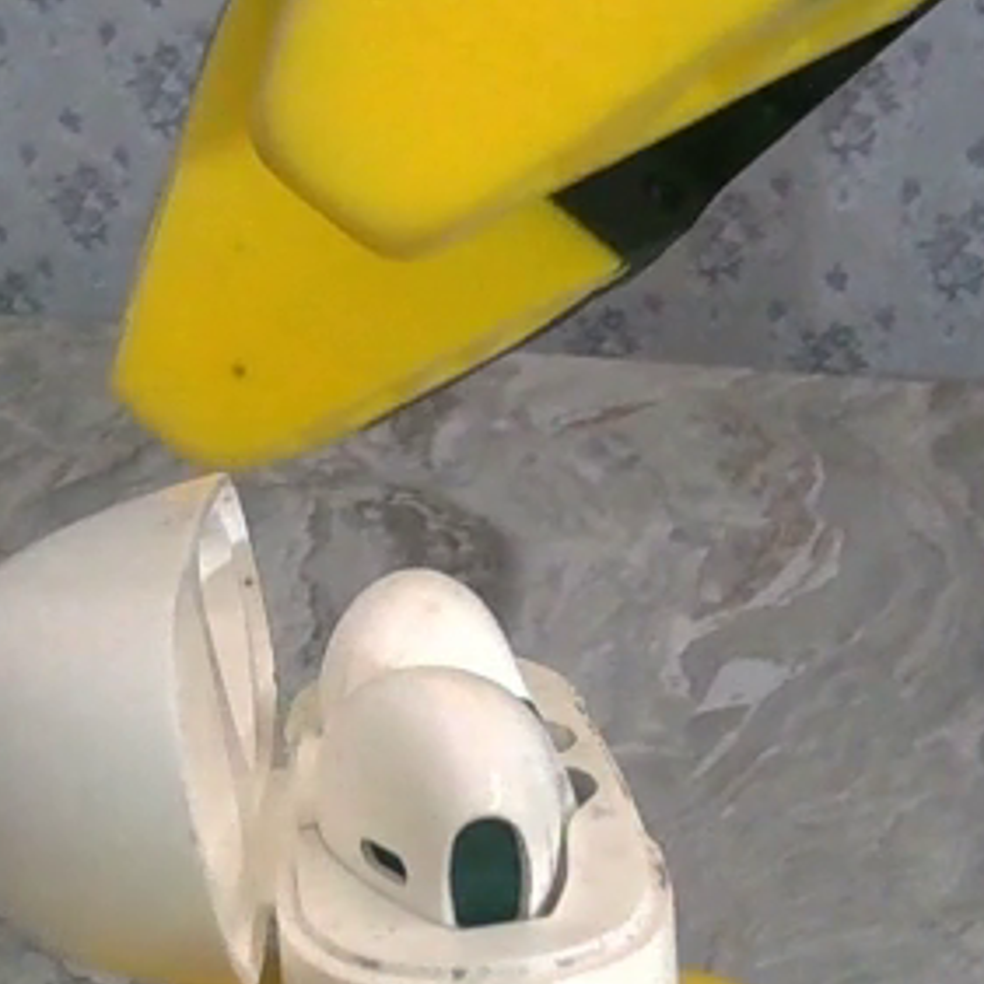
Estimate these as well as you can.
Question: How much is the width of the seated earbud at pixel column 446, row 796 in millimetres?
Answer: 13 millimeters.

